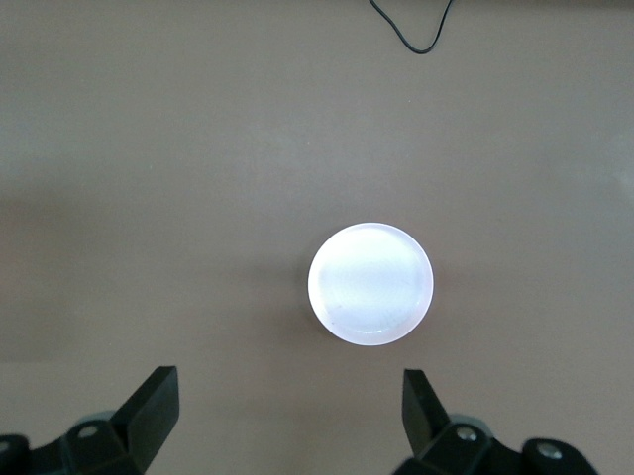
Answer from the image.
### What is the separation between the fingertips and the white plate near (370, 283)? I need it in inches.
about 16.8 in

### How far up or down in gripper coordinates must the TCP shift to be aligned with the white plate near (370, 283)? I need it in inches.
down by 2.2 in

